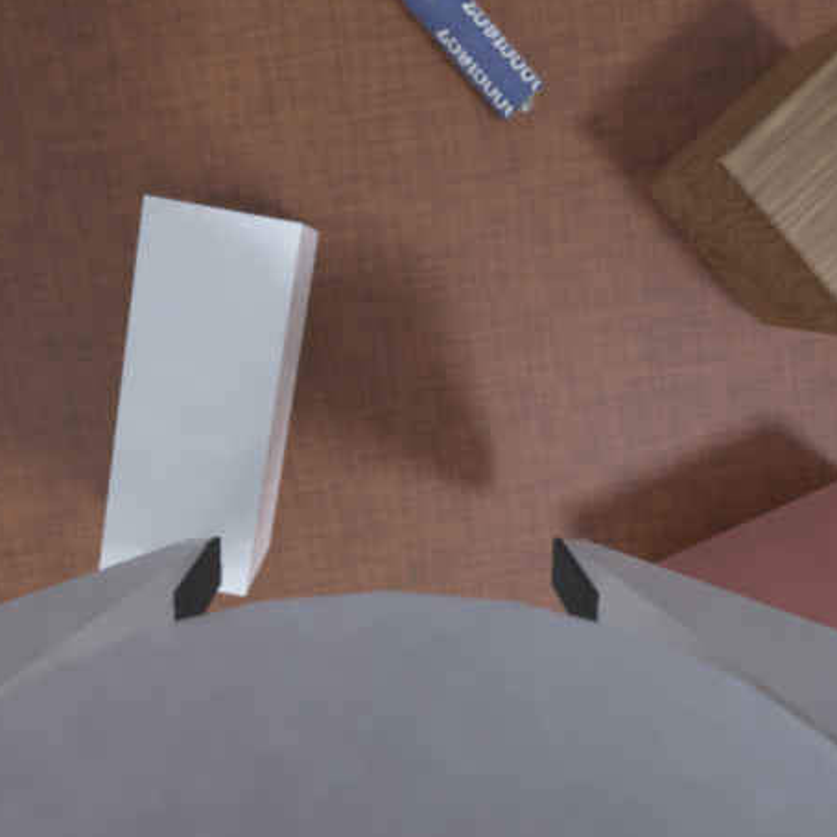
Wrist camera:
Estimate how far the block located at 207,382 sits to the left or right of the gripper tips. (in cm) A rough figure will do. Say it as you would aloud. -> left: three centimetres
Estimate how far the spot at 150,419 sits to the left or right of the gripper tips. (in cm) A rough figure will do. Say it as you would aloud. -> left: five centimetres
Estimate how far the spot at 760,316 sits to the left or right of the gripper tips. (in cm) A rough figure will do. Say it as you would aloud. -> right: eight centimetres
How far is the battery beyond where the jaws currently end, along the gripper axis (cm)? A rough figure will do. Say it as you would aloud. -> two centimetres
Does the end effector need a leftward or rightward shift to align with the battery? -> right
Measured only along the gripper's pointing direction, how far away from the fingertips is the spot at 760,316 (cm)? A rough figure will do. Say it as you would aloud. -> three centimetres
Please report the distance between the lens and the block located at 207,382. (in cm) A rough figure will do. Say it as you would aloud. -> fifteen centimetres
